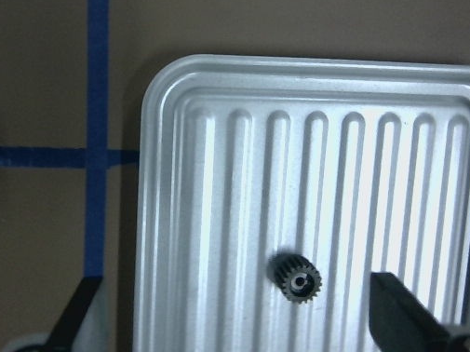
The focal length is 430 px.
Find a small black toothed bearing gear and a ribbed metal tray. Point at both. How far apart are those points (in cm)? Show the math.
Small black toothed bearing gear: at (297, 277), depth ≈ 22.1 cm
Ribbed metal tray: at (341, 163), depth ≈ 22.7 cm
Offset across the image ≈ 6.3 cm
Depth offset = 22.7 − 22.1 = 0.6 cm
Total distance = √(offset across the image² + depth offset²) = √(6.3² + 0.6²) = 6.3 cm
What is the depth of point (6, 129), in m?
0.204
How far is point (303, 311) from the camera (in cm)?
23.3
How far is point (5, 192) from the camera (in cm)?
20.7
